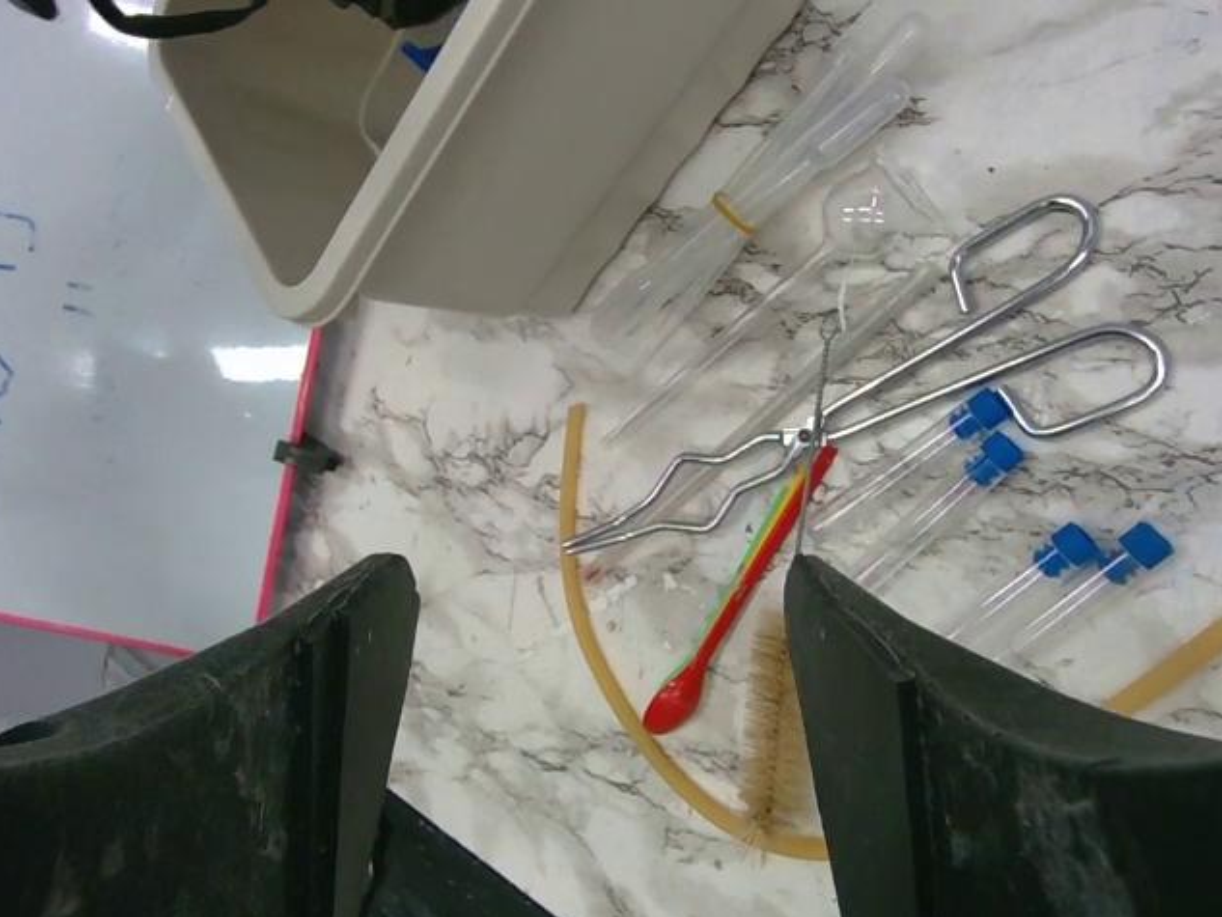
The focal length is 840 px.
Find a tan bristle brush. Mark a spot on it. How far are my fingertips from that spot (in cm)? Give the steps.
Where the fingertips would meet: pixel (596, 575), depth ≈ 14.9 cm
Tan bristle brush: pixel (777, 782), depth ≈ 33.1 cm
Ahead = object depth - fingertip depth = 33.1 - 14.9 = 18.2 cm
Right of the fingertips ≈ 6.5 cm
Down from the fingertips ≈ 10.6 cm
Distance = √(ahead² + right² + down²) = √(18.2² + 6.5² + 10.6²) = 22.0 cm
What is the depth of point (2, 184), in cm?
45.9
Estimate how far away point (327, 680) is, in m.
0.106
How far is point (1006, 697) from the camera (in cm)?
8.3
